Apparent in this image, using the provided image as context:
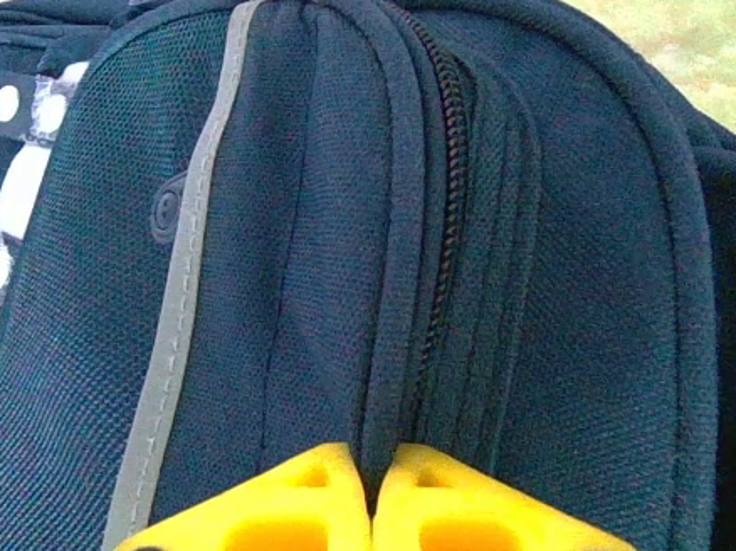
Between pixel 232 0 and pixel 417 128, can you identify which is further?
pixel 232 0

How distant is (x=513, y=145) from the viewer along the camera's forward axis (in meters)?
0.108

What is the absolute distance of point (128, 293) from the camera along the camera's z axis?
0.411 feet

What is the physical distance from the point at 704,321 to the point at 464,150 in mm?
47

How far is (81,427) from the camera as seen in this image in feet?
0.400

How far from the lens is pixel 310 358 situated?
0.338 feet

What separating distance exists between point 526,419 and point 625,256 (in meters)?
0.032

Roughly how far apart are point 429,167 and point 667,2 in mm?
412

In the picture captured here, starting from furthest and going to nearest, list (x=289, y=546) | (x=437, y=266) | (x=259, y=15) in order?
(x=259, y=15) → (x=437, y=266) → (x=289, y=546)

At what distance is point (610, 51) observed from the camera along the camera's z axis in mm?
119

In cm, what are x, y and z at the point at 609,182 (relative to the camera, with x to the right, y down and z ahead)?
(4.2, -1.6, 11.5)

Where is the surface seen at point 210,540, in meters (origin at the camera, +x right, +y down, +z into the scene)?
(-0.016, 0.027, 0.068)

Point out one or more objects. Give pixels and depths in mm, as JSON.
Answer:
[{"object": "large navy-blue fabric backpack", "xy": [298, 168], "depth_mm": 112}, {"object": "zip", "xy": [441, 168], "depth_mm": 99}]

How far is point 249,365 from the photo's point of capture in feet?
0.360

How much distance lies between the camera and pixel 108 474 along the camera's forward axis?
0.118 meters

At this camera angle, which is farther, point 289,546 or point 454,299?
point 454,299

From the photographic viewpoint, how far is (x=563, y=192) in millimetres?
115

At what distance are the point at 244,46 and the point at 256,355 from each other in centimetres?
5.7
